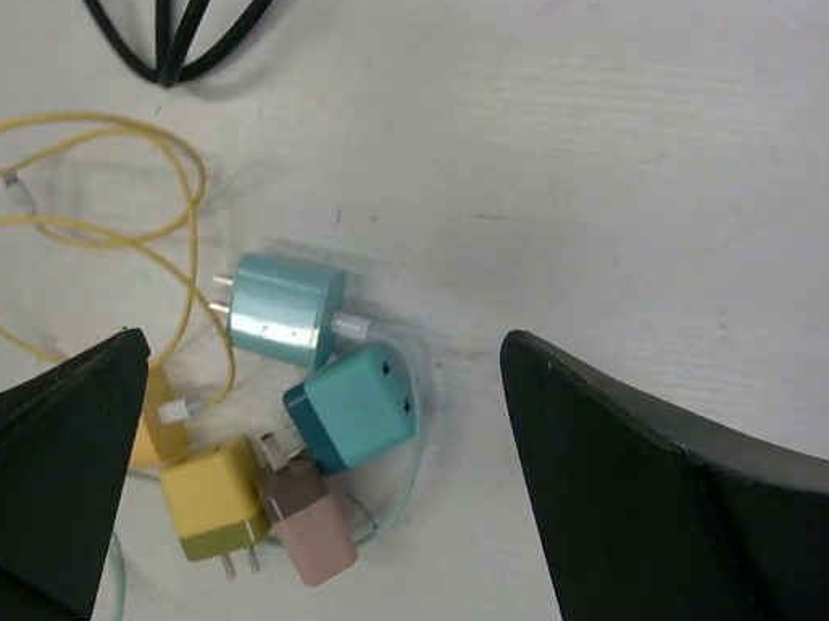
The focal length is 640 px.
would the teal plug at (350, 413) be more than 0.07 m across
no

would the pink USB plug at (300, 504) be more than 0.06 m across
no

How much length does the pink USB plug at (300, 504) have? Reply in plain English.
My estimate is 0.07 m.

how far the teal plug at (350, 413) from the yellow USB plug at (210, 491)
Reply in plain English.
Around 0.08 m.

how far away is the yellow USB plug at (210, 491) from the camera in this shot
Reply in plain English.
Approximately 0.28 m.

